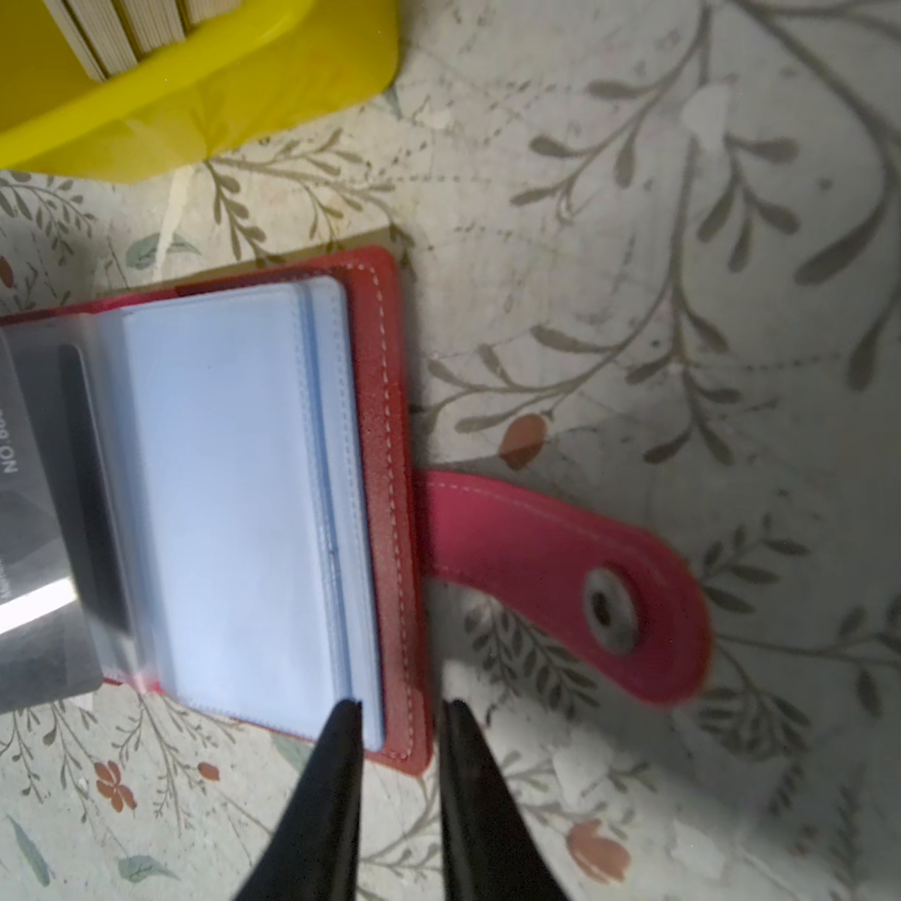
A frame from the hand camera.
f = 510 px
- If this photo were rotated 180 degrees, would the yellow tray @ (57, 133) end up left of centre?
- No.
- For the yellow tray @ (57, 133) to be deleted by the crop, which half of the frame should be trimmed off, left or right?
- Left.
